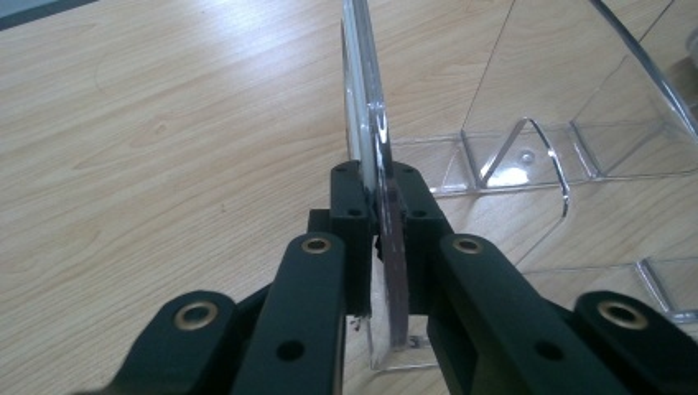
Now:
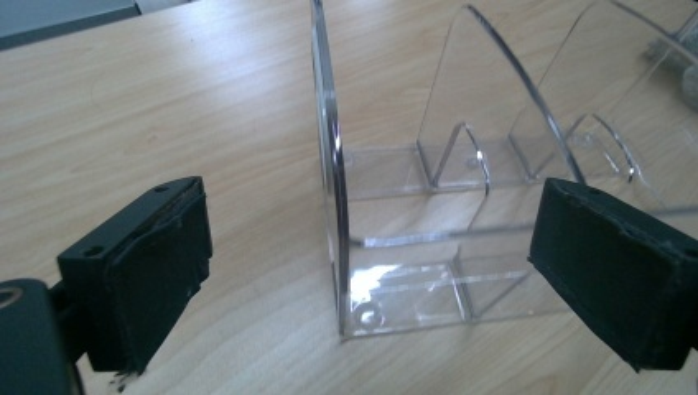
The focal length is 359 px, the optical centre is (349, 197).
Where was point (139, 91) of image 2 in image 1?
[146, 73]
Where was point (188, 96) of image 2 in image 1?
[199, 78]
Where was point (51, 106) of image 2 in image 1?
[54, 92]
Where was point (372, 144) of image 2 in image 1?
[408, 133]
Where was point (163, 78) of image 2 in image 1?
[172, 57]
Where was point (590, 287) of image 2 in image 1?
on the gripper
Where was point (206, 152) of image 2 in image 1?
[219, 144]
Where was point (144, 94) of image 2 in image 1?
[151, 77]
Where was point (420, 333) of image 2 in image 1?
hidden
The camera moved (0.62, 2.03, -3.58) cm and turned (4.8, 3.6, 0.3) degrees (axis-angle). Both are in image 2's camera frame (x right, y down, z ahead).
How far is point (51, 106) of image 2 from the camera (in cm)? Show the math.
In image 1: (54, 92)
Lens distortion: small
Corrected for the turn = (54, 92) rotated by (-4.8, -3.6, -0.3) degrees = (21, 121)
Disparity in x = 21 - 51 = -30 px
Pixels from centre = 21 - 349 = -328 px
Depth = (focal length · move right - pixels from centre · move ahead) / disparity = (359 · 0.62 - (-328) · (-3.58)) / (-30) = (222.58 - 1174.24) / (-30) = -951.66 / (-30) = 31.7 cm
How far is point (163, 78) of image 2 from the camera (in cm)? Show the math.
In image 1: (172, 57)
Lens distortion: small
Corrected for the turn = (172, 57) rotated by (-4.8, -3.6, -0.3) degrees = (148, 88)
Disparity in x = 148 - 163 = -15 px
Pixels from centre = 148 - 349 = -201 px
Depth = (focal length · move right - pixels from centre · move ahead) / disparity = (359 · 0.62 - (-201) · (-3.58)) / (-15) = (222.58 - 719.58) / (-15) = -497 / (-15) = 33.1 cm
